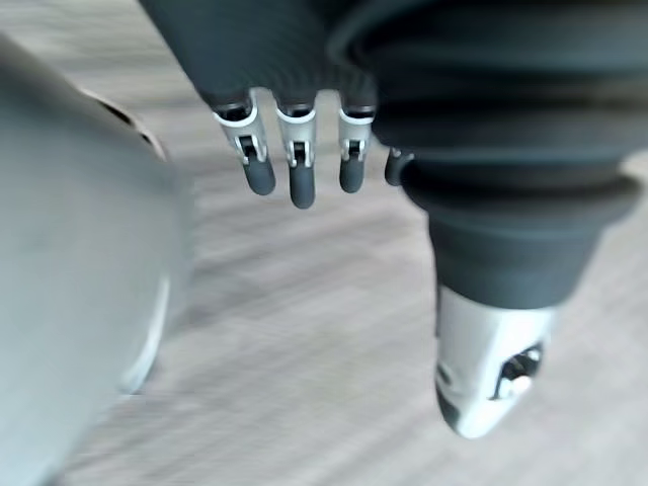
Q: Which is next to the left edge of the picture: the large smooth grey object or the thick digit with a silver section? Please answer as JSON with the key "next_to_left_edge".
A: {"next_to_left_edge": "large smooth grey object"}
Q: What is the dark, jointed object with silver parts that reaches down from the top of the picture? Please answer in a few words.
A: A robotic hand
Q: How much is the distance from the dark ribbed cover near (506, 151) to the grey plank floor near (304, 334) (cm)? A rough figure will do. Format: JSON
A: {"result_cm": 53}
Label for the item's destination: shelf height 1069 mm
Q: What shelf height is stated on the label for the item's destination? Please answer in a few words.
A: 1069 mm
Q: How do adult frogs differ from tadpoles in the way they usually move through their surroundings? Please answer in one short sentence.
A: Adult frogs usually hop or swim using their legs, whereas tadpoles swim using their tails.
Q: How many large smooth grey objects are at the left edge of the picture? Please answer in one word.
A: One
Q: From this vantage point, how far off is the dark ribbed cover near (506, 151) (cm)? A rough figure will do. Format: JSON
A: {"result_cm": 5}
